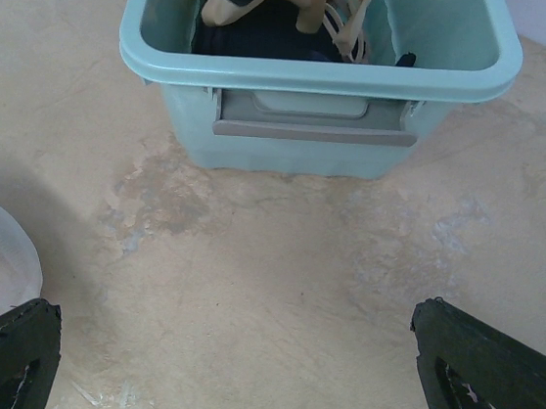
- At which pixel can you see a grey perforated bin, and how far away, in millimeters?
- No grey perforated bin in this image.
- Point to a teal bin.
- [321, 77]
